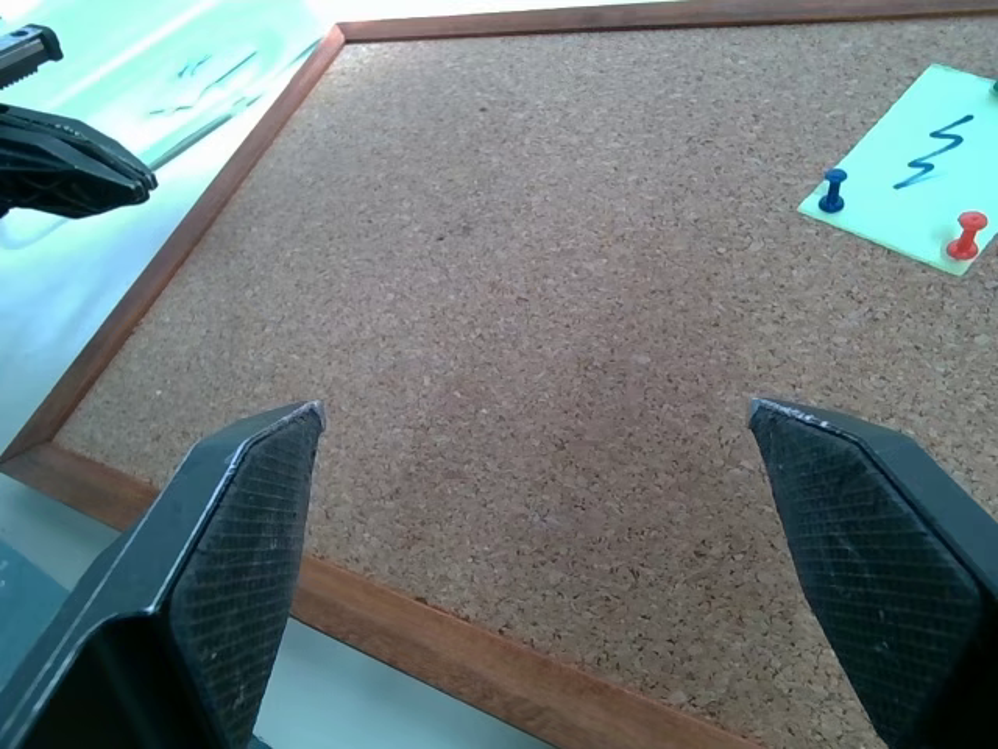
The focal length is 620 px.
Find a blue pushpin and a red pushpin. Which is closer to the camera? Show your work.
Blue pushpin: pixel (833, 191), depth ≈ 19.7 cm
Red pushpin: pixel (967, 239), depth ≈ 17.5 cm
Depths: 17.5 < 19.7
Closer: red pushpin
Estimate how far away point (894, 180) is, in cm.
19.9
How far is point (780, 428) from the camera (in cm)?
9.3
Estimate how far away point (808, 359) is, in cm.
17.8
